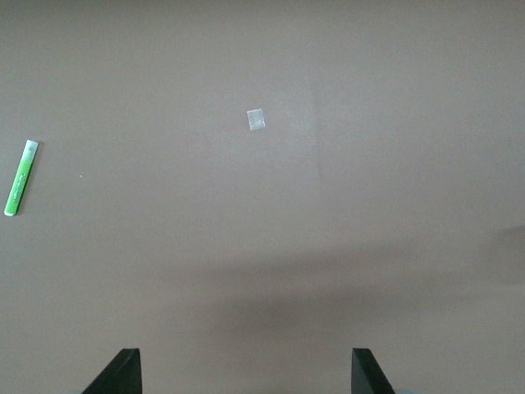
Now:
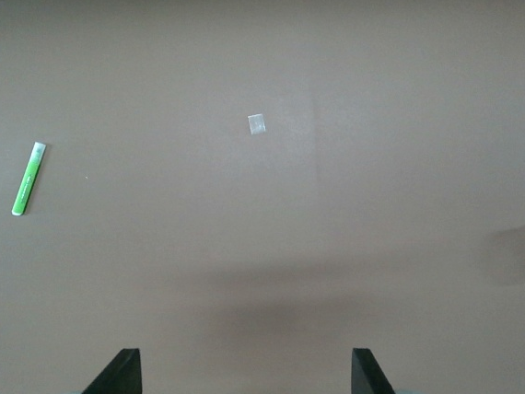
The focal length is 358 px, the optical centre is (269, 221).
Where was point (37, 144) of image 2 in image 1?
[29, 142]
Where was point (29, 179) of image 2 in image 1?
[21, 178]
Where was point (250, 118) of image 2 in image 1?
[248, 113]
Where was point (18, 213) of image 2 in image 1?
[11, 213]
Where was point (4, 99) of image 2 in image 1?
out of view
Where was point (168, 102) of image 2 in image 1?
[164, 97]
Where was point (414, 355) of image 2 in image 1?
[419, 356]
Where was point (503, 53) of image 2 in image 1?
[512, 44]
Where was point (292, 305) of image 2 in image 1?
[294, 305]
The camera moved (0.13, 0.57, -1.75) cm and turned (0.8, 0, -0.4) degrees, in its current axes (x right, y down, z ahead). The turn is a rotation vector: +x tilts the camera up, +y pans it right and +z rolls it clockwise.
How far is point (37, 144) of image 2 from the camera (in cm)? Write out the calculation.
Match in image 1: (29, 142)
Lens distortion: small
Corrected for the turn = (29, 142) rotated by (-0.8, 0, 0.4) degrees = (30, 146)
Shift in x = 30 − 37 = -7 px, too small to triangulate
Depth by eye ≈ 58.8 cm
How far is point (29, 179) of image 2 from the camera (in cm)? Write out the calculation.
Match in image 1: (21, 178)
Lens distortion: small
Corrected for the turn = (21, 178) rotated by (-0.8, 0, 0.4) degrees = (22, 181)
Shift in x = 22 − 29 = -7 px, too small to triangulate
Depth by eye ≈ 59.3 cm
